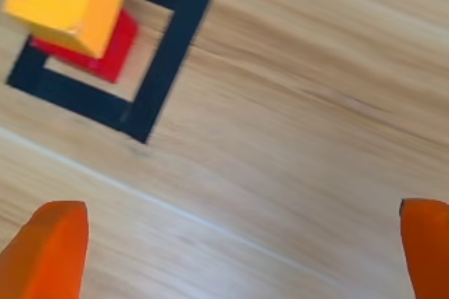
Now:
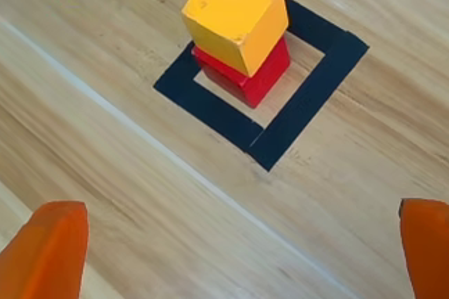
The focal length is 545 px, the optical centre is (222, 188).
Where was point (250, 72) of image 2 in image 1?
[96, 54]
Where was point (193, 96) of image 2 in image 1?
[49, 84]
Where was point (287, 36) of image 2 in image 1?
[127, 2]
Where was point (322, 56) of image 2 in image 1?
[168, 12]
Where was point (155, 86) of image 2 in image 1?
[8, 82]
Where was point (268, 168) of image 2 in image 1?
[143, 140]
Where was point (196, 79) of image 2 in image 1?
[47, 66]
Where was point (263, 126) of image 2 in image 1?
[129, 99]
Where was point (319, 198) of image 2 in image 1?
[201, 159]
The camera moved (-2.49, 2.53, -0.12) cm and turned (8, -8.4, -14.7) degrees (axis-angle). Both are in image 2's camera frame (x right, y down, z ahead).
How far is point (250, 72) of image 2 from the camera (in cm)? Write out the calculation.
Match in image 1: (96, 54)
Lens distortion: small
With the camera's turn undone = (96, 54) rotated by (-8, 8.4, 14.7) degrees = (206, 117)
Disparity in y = 117 − 72 = 45 px
Pixels from centre = 117 − 188 = -71 px
Depth = (focal length × move down − pixels from centre × move ahead) ÷ disparity = (545 × 2.53 − (-71) × (-0.12)) ÷ 45 = (1378.85 − 8.52) ÷ 45 = 1370.33 ÷ 45 = 30.5 cm
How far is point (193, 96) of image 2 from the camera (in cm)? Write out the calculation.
Match in image 1: (49, 84)
Lens distortion: small
With the camera's turn undone = (49, 84) rotated by (-8, 8.4, 14.7) degrees = (156, 134)
Disparity in y = 134 − 96 = 38 px
Pixels from centre = 134 − 188 = -54 px
Depth = (focal length × move down − pixels from centre × move ahead) ÷ disparity = (545 × 2.53 − (-54) × (-0.12)) ÷ 38 = (1378.85 − 6.48) ÷ 38 = 1372.37 ÷ 38 = 36.1 cm
